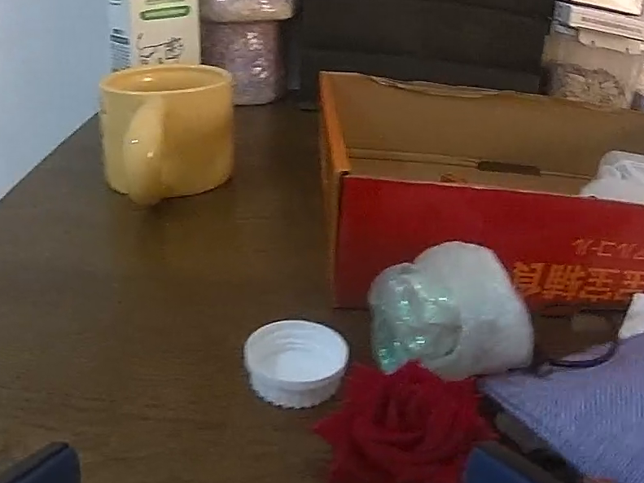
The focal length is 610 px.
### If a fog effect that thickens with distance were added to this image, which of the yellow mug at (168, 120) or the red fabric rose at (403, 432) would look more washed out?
the yellow mug

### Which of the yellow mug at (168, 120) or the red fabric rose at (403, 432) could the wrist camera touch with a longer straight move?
the yellow mug

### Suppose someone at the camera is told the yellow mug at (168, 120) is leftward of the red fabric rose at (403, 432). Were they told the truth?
yes

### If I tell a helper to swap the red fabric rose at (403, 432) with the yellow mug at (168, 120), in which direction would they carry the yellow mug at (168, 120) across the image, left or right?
right

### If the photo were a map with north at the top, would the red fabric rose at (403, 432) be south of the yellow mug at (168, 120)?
yes

